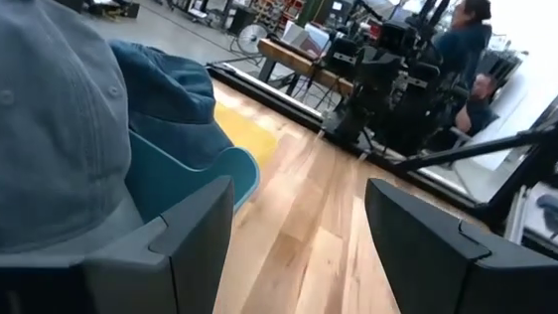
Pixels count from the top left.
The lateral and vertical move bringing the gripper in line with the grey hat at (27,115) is 14 centimeters to the left and 1 centimeter up.
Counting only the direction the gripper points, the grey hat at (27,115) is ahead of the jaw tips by 6 centimeters.
